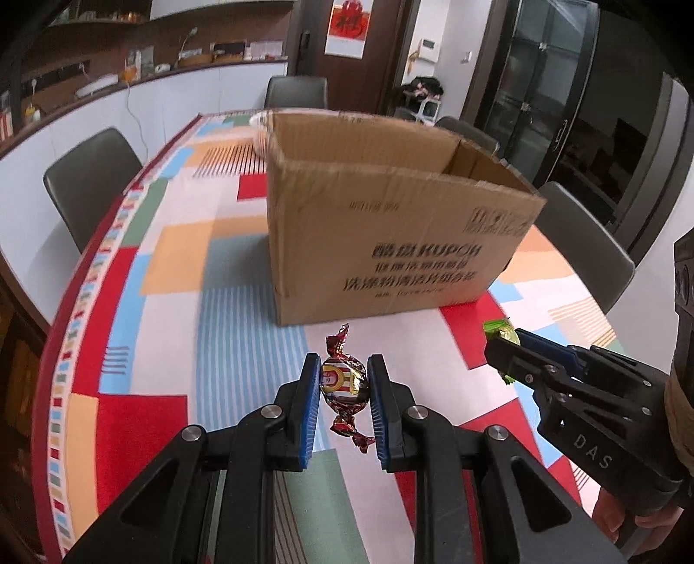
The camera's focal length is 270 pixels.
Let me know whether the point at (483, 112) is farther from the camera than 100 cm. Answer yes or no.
yes
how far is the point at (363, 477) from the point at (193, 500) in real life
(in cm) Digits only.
15.3
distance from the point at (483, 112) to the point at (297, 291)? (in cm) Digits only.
206.6
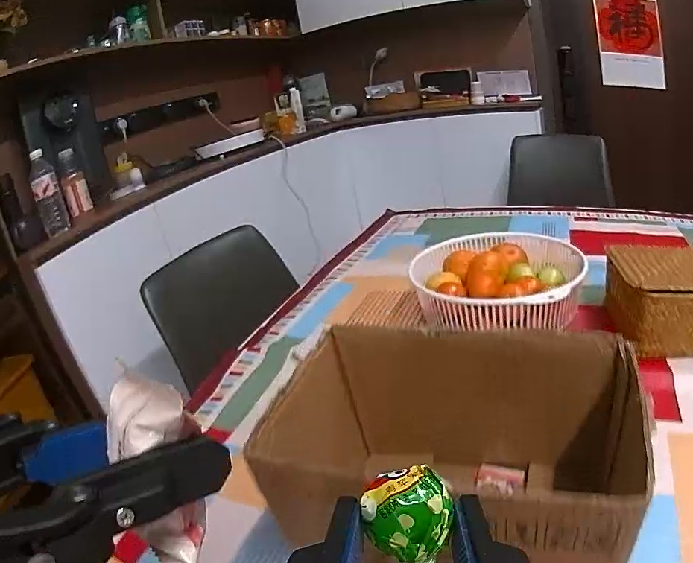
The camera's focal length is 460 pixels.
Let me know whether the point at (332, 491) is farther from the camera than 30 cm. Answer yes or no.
no
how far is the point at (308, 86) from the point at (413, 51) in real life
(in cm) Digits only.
60.3
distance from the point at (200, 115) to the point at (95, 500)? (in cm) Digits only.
203.9
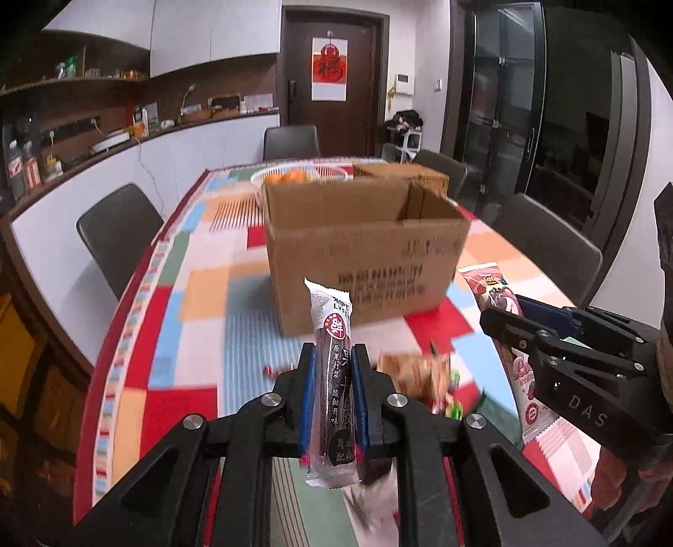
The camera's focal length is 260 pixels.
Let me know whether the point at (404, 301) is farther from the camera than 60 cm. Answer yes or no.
no
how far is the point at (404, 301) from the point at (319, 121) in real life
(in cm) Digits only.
239.6
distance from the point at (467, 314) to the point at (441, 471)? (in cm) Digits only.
36.3
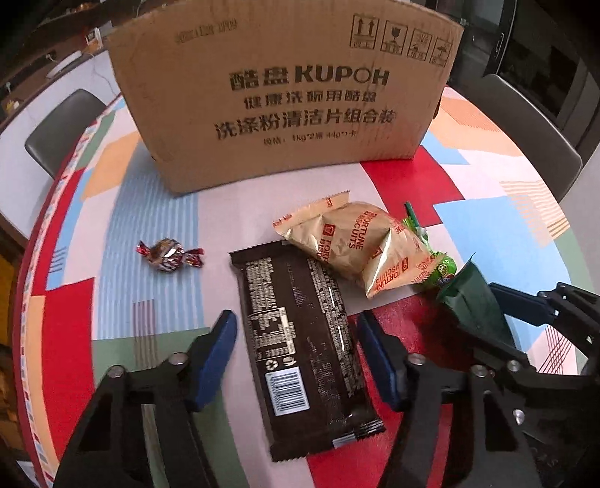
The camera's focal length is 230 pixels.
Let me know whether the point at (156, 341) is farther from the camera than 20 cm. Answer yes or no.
no
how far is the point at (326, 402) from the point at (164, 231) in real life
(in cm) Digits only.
16.5
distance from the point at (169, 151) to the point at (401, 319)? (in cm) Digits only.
19.1
